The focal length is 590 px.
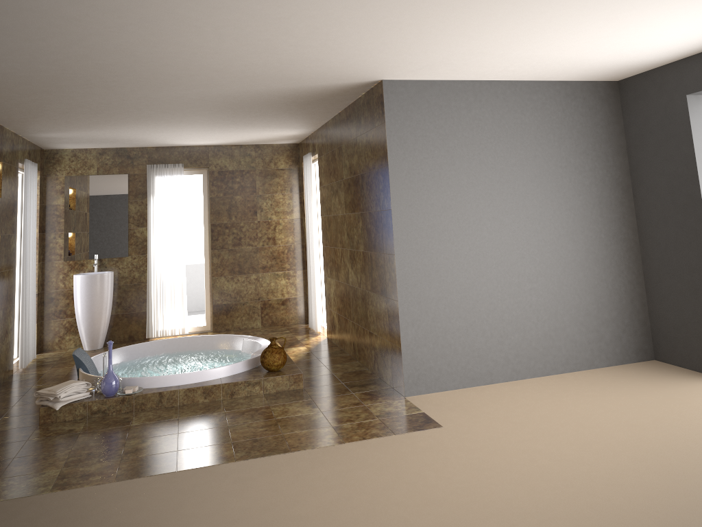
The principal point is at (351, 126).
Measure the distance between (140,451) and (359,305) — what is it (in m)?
2.43

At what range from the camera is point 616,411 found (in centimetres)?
396

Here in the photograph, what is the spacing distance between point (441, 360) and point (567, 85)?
2.66 metres

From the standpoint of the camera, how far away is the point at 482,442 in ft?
11.7

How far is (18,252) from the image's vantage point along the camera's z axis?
7.17 m

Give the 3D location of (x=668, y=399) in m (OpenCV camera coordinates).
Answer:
(2.22, 1.90, 4.14)

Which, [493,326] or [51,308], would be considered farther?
[51,308]

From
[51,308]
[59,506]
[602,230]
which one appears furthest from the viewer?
[51,308]

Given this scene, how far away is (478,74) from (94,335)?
554 cm

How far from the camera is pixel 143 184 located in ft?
25.9

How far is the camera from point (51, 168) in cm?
764

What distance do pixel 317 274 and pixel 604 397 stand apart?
3884mm

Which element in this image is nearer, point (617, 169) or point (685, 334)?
point (685, 334)

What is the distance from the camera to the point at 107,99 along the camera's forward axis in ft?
16.6

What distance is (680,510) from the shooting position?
2650 mm

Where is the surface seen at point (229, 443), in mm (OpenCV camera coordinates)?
(-779, 2025, 3794)

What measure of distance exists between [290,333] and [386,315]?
2.94 m

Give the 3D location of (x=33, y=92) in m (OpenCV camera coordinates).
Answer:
(-2.48, -0.27, 4.64)

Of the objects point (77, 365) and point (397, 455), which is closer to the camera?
point (397, 455)

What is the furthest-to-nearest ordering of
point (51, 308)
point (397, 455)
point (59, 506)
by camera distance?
point (51, 308) > point (397, 455) > point (59, 506)

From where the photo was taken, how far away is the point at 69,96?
4.85 m

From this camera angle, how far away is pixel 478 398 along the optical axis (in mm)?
4414

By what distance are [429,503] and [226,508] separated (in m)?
1.00
